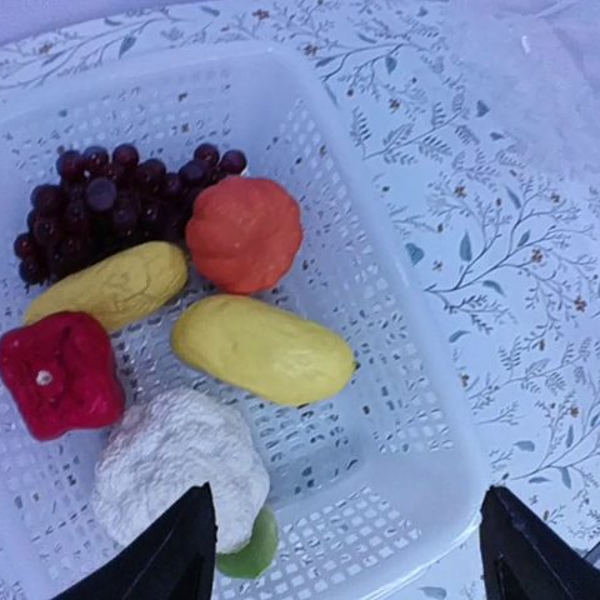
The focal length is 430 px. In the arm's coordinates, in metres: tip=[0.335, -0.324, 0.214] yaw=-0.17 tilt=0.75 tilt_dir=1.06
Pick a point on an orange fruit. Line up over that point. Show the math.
Orange fruit: at (244, 233)
Spot straight below the gripper: (263, 439)
Gap right in the picture: about -0.022 m
Gap up in the picture: about 0.126 m
Picture right, in the arm's axes = (cos(yaw), sin(yaw)) = (cos(-0.17), sin(-0.17)) = (0.986, -0.169)
Picture up, in the arm's axes = (-sin(yaw), cos(yaw)) = (0.169, 0.986)
Move = gap right * picture right + gap up * picture up = -0.022 * (0.986, -0.169) + 0.126 * (0.169, 0.986) = (0.000, 0.128) m
Target = tip + move = (0.335, -0.324) + (0.000, 0.128) = (0.335, -0.196) m
Length of the move = sqrt(0.000^2 + 0.128^2) = 0.128 m
Lined up before the move (within 0.02 m)? 0.128 >= 0.02, so no
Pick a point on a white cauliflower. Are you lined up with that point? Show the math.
White cauliflower: at (174, 463)
Spot straight below the gripper: (263, 439)
Gap right in the picture: about -0.056 m
Gap up in the picture: about -0.008 m
Picture right, in the arm's axes = (cos(yaw), sin(yaw)) = (cos(-0.17), sin(-0.17)) = (0.986, -0.169)
Picture up, in the arm's axes = (-sin(yaw), cos(yaw)) = (0.169, 0.986)
Move = gap right * picture right + gap up * picture up = -0.056 * (0.986, -0.169) + (-0.008) * (0.169, 0.986) = (-0.057, 0.002) m
Target = tip + move = (0.335, -0.324) + (-0.057, 0.002) = (0.278, -0.322) m
Length of the move = sqrt((-0.057)^2 + 0.002^2) = 0.057 m
Lined up (within 0.02 m)? 0.057 >= 0.02, so no
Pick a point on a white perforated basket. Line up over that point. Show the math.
White perforated basket: at (451, 475)
Spot straight below the gripper: (263, 439)
Gap right in the picture: about 0.102 m
Gap up in the picture: about -0.019 m
Picture right, in the arm's axes = (cos(yaw), sin(yaw)) = (cos(-0.17), sin(-0.17)) = (0.986, -0.169)
Picture up, in the arm's axes = (-sin(yaw), cos(yaw)) = (0.169, 0.986)
Move = gap right * picture right + gap up * picture up = 0.102 * (0.986, -0.169) + (-0.019) * (0.169, 0.986) = (0.097, -0.036) m
Target = tip + move = (0.335, -0.324) + (0.097, -0.036) = (0.432, -0.360) m
Length of the move = sqrt(0.097^2 + (-0.036)^2) = 0.103 m
Lined up before the move (within 0.02 m)? 0.103 >= 0.02, so no
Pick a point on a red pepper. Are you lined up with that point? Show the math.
Red pepper: at (60, 373)
Spot straight below the gripper: (263, 439)
Gap right in the picture: about -0.119 m
Gap up in the picture: about 0.035 m
Picture right, in the arm's axes = (cos(yaw), sin(yaw)) = (cos(-0.17), sin(-0.17)) = (0.986, -0.169)
Picture up, in the arm's axes = (-sin(yaw), cos(yaw)) = (0.169, 0.986)
Move = gap right * picture right + gap up * picture up = -0.119 * (0.986, -0.169) + 0.035 * (0.169, 0.986) = (-0.111, 0.055) m
Target = tip + move = (0.335, -0.324) + (-0.111, 0.055) = (0.224, -0.269) m
Length of the move = sqrt((-0.111)^2 + 0.055^2) = 0.124 m
Lined up (within 0.02 m)? 0.124 >= 0.02, so no
